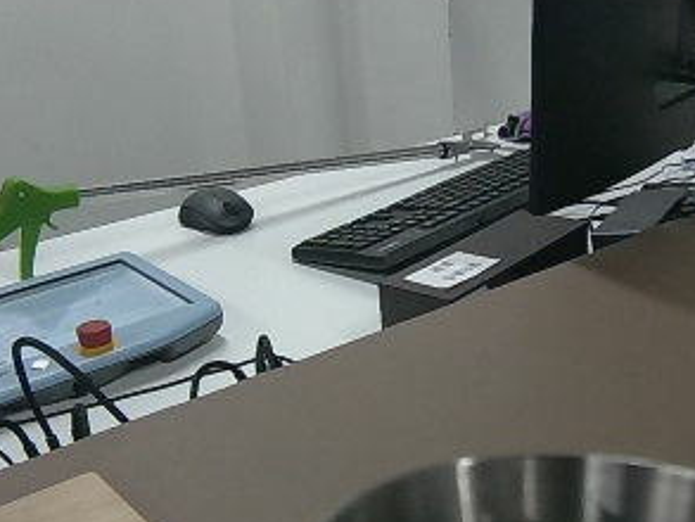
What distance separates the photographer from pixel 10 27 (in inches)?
101.47

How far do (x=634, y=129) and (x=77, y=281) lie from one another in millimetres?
576

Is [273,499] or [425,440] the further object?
[425,440]

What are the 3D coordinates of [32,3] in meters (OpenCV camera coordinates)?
(-0.703, -0.576, 2.589)

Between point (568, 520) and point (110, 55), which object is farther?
point (110, 55)

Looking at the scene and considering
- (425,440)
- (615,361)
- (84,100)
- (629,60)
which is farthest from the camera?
(84,100)

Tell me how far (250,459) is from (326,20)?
215.8 cm

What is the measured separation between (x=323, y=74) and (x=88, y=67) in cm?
55.0

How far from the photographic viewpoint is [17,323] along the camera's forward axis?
1060 millimetres

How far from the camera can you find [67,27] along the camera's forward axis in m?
2.647

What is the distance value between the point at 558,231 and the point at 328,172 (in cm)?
55.9

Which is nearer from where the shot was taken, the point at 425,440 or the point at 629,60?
the point at 425,440

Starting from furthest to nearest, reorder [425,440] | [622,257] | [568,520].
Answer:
[622,257]
[425,440]
[568,520]

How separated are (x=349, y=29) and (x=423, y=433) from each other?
2080 mm

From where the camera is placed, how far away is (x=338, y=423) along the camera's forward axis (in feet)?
2.165

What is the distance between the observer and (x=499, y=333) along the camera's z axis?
0.764 meters

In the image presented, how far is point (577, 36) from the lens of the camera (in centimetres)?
87.4

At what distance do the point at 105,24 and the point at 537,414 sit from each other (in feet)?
7.376

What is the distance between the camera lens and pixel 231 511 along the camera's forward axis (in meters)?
0.582

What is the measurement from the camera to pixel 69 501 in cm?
57.8

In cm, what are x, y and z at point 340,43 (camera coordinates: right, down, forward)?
(-1.4, -51.4, 266.1)

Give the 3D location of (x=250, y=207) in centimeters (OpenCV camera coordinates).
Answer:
(-11.7, -6.4, 136.2)

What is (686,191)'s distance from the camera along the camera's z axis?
1.186 meters
